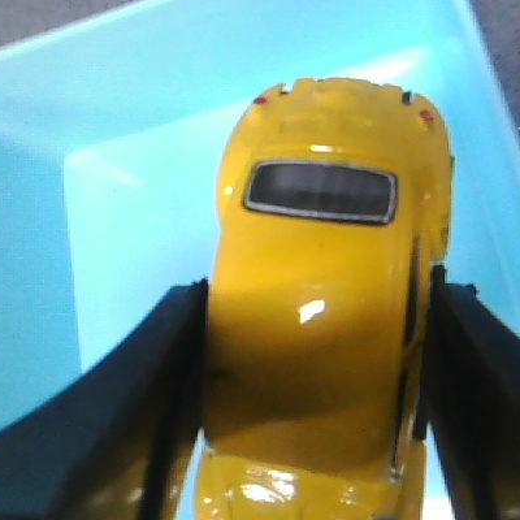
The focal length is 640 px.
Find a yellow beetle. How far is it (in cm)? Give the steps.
Location: (336, 169)
Edges: (209, 293), (425, 309)
Apparent size = √((425 − 209)² + (309 − 293)²) = 217 px
True size ≈ 3.7 cm
Depth = focal length × true size ÷ apparent size = 640 × 3.7 ÷ 217 = 10.9 cm
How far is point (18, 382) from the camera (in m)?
0.284
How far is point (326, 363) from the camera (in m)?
0.102
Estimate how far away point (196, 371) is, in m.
0.105
